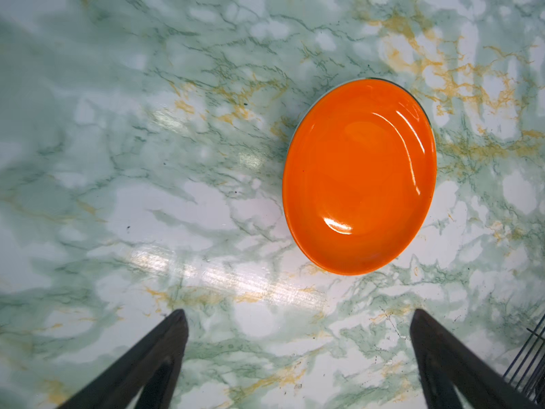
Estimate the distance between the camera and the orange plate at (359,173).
Depth: 0.213 m.
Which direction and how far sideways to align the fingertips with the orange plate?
Estimate: 0.061 m right.
